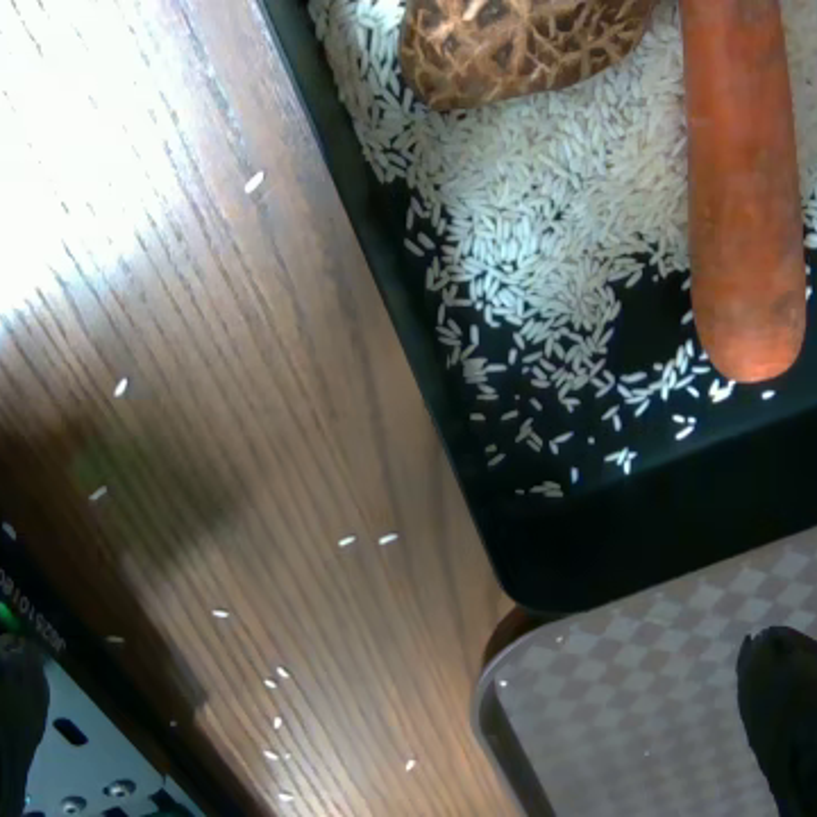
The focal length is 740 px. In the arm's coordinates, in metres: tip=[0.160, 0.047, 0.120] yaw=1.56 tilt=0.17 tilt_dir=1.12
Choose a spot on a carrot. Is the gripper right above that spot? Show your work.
Carrot: pixel (747, 275)
Where the gripper would land: (319, 294)
Error right in the image ≈ 0.108 m
Error up in the image ≈ 0.012 m
Image right, in the arm's axes = (cos(yaw), sin(yaw)) = (cos(1.56), sin(1.56)) = (0.011, 1.000)
Image up, in the arm's axes = (-sin(yaw), cos(yaw)) = (-1.000, 0.011)
Move = error right * image right + error up * image up = 0.108 * (0.011, 1.000) + 0.012 * (-1.000, 0.011) = (-0.011, 0.108) m
Target = tip + move = (0.160, 0.047) + (-0.011, 0.108) = (0.149, 0.155) m
Distance to move = sqrt((-0.011)^2 + 0.108^2) = 0.109 m
Lined up (within 0.02 m)? 0.109 >= 0.02, so no
